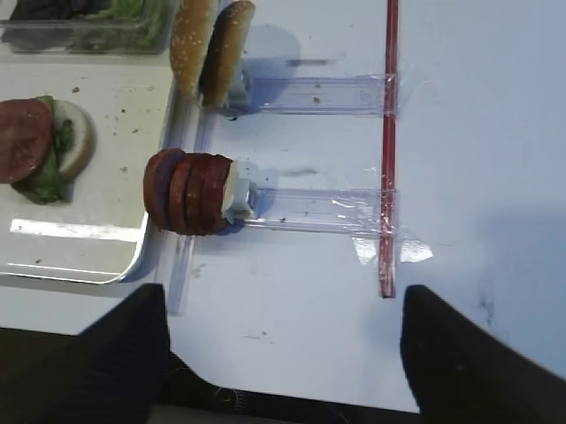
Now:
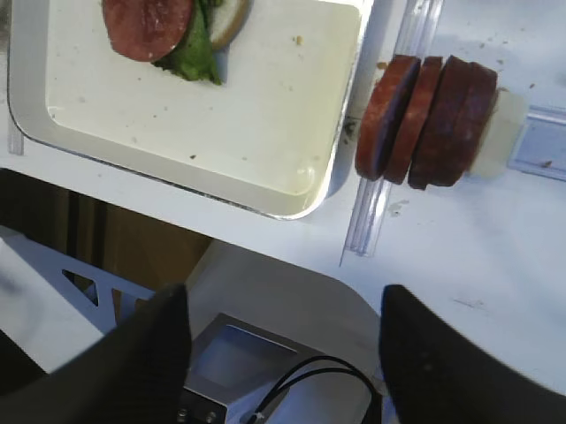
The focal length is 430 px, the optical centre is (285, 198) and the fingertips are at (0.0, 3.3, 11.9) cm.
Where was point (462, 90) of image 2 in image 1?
[208, 162]
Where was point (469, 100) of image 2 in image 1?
[211, 166]
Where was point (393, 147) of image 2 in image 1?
[169, 195]
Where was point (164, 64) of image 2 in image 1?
[23, 188]
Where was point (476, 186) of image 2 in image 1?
[246, 243]
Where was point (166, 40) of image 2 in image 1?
[25, 169]
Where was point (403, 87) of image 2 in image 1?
[172, 163]
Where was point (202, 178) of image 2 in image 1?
[42, 272]
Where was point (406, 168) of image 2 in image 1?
[180, 209]
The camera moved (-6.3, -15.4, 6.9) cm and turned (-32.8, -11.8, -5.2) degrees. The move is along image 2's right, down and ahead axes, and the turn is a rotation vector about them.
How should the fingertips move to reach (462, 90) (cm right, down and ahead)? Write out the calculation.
Same point in image 1: (208, 162)
Lens distortion: small
Without the rotation = (208, 162) rotated by (32.8, 11.8, 5.2) degrees = (310, -135)
Parallax in y = -135 - 90 = -225 px
Pixels from centre = -135 - 198 = -333 px
Depth = (focal length · move down - pixels from centre · move ahead) / parallax = (430 · (-15.4) - (-333) · 6.9) / (-225) = (-6622 - (-2297.7)) / (-225) = -4324.3 / (-225) = 19.2 cm
Right of the camera = (x - centre x) · depth / focal length = (462 - 285) · 19.2 / 430 = 7.9 cm
Down from the camera = (y - centre y) · depth / focal length = (90 - 198) · 19.2 / 430 = -4.8 cm
From the fingertips = (right, down, depth) - fingertips = (7.9, -4.8, 19.2) - (0.0, 3.3, 11.9) = (7.9, -8.1, 7.3) cm
Would closing now pinch that exact spot? no
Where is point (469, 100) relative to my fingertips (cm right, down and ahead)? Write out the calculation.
Same point in image 1: (211, 166)
Lens distortion: small
Without the rotation = (211, 166) rotated by (32.8, 11.8, 5.2) degrees = (313, -129)
Parallax in y = -129 - 100 = -229 px
Pixels from centre = -129 - 198 = -327 px
Depth = (focal length · move down - pixels from centre · move ahead) / parallax = (430 · (-15.4) - (-327) · 6.9) / (-229) = (-6622 - (-2256.3)) / (-229) = -4365.7 / (-229) = 19.1 cm
Right of the camera = (x - centre x) · depth / focal length = (469 - 285) · 19.1 / 430 = 8.2 cm
Down from the camera = (y - centre y) · depth / focal length = (100 - 198) · 19.1 / 430 = -4.4 cm
From the fingertips = (right, down, depth) - fingertips = (8.2, -4.4, 19.1) - (0.0, 3.3, 11.9) = (8.2, -7.7, 7.2) cm
Would closing now pinch that exact spot? no
